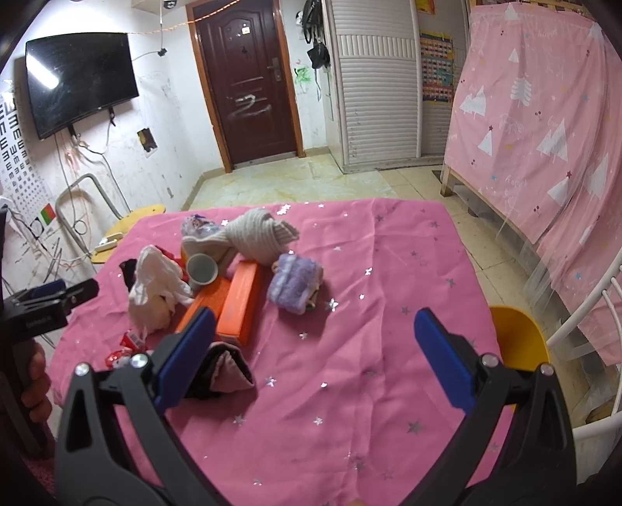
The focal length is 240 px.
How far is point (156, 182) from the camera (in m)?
1.514
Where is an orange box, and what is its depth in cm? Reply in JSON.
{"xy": [236, 318], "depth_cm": 19.7}
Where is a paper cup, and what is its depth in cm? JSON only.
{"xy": [201, 269], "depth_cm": 23.2}
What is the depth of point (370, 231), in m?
0.297
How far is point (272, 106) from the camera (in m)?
2.150
